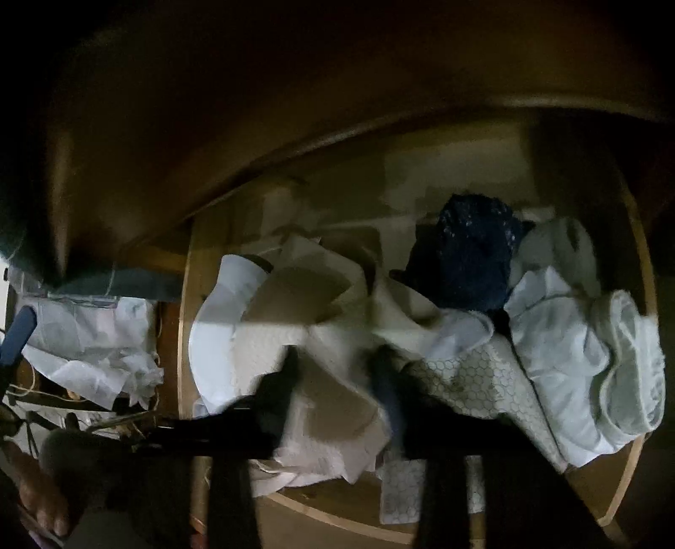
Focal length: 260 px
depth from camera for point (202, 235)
About 24.8 centimetres.
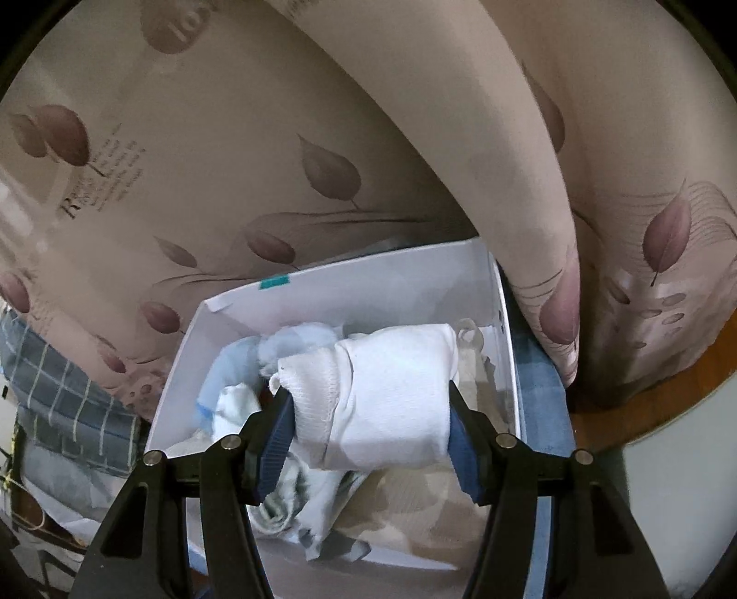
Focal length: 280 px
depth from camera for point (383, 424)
About 10.2 centimetres.
